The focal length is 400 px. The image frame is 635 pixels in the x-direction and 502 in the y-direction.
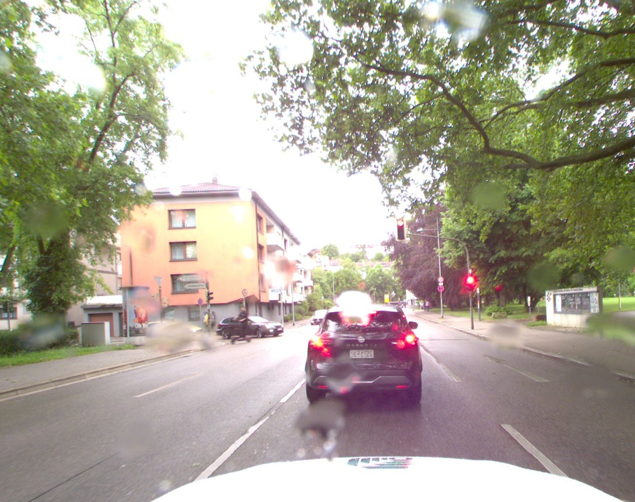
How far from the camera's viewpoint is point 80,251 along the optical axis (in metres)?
19.5

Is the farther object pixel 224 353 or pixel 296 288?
pixel 296 288

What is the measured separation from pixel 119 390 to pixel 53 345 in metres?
12.9

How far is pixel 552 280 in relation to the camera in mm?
28823

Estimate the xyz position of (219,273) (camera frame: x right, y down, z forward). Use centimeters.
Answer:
(-816, 213, 3606)

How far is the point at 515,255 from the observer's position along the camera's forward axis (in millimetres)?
30795

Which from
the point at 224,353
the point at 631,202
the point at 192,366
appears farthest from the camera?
the point at 631,202

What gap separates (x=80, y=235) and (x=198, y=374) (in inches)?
498

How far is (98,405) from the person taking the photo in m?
7.55

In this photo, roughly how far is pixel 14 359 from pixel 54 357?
1.20 m

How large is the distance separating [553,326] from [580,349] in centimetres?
865

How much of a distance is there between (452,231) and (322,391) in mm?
28990

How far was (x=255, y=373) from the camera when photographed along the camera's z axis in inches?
383

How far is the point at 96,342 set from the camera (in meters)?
20.6

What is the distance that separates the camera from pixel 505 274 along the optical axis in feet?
104

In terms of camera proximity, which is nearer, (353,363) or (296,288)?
(353,363)

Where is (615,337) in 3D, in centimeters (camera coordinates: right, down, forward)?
(1004, 280, 1191)

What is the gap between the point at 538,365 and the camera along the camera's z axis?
356 inches

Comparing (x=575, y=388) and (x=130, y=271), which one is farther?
(x=130, y=271)

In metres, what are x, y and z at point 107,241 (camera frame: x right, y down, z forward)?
(-8.61, -0.23, 18.38)

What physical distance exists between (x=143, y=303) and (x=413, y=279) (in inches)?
1557

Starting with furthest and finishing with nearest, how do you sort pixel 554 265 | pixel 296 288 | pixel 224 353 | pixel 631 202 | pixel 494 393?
pixel 296 288, pixel 554 265, pixel 631 202, pixel 224 353, pixel 494 393

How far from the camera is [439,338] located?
1741 cm
